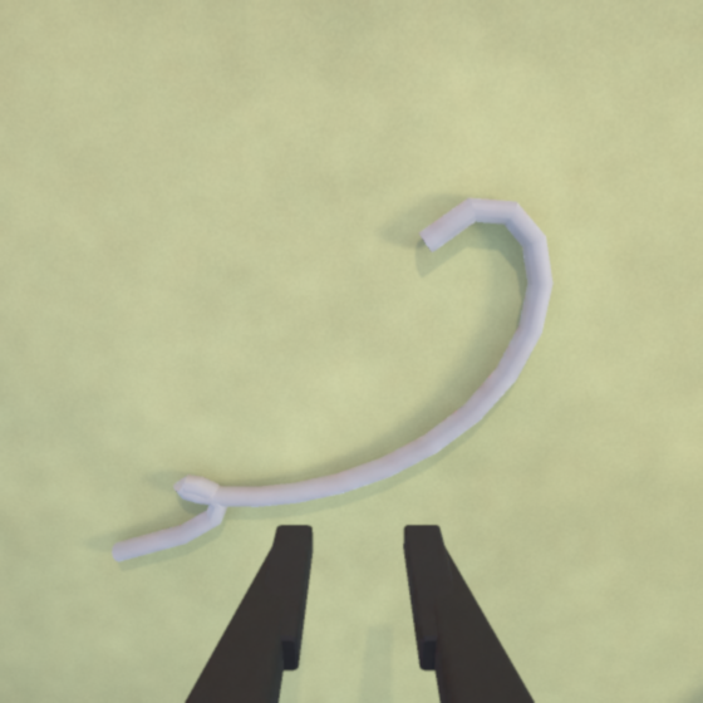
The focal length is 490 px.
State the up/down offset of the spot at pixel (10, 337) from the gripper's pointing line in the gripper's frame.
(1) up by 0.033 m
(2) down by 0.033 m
1
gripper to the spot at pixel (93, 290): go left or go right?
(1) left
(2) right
1
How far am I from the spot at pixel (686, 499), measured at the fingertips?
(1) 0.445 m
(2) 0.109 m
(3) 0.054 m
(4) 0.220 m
2
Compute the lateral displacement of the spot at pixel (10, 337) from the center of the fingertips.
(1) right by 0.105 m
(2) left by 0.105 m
2
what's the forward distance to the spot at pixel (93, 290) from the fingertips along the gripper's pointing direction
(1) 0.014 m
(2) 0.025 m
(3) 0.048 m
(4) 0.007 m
3
